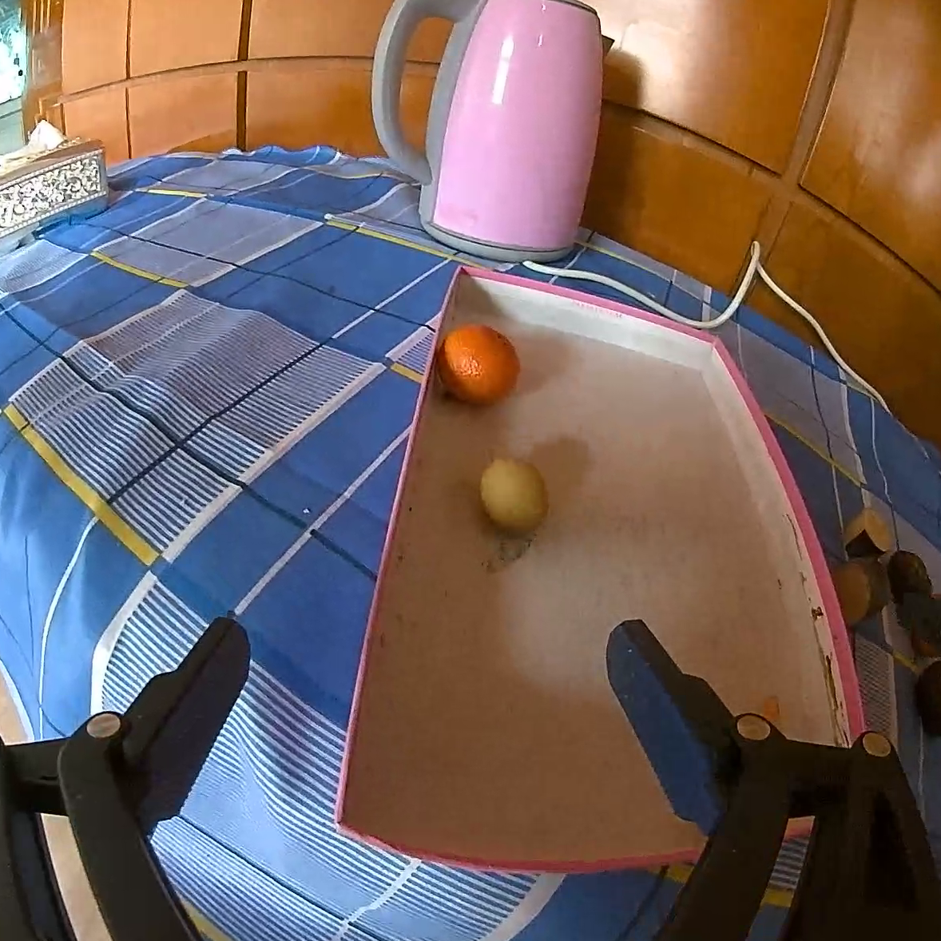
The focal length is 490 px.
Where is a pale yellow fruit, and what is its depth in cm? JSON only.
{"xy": [513, 494], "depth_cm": 17.5}
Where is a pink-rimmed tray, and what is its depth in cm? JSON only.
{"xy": [747, 416], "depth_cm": 24.1}
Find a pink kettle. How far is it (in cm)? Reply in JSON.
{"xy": [507, 117], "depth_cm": 28.8}
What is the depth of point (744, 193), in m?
0.370
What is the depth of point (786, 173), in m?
0.329
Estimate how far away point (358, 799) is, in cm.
11.9
